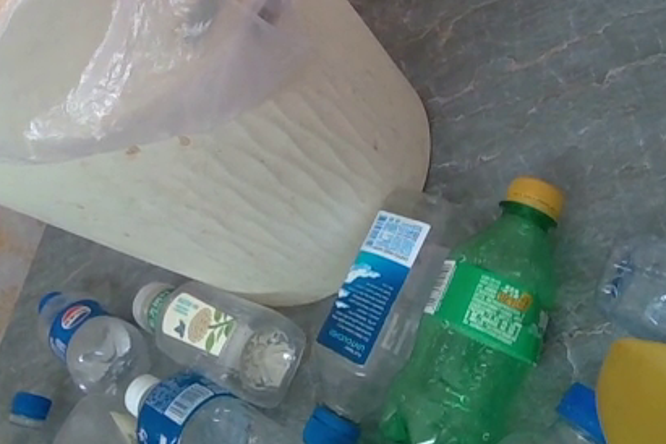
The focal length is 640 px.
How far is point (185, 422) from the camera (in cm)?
39.6
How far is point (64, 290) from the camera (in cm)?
67.1
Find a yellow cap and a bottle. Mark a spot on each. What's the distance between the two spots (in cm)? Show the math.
Yellow cap: at (527, 192), depth ≈ 35.1 cm
Bottle: at (480, 331), depth ≈ 31.6 cm
Difference across the image ≈ 7.6 cm
Depth difference = 35.1 - 31.6 = 3.5 cm
Distance = sqrt(difference across the image^2 + depth difference^2) = sqrt(7.6^2 + 3.5^2) = 8.4 cm
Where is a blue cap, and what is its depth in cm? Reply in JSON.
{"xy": [329, 435], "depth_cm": 35.6}
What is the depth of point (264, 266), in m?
0.402
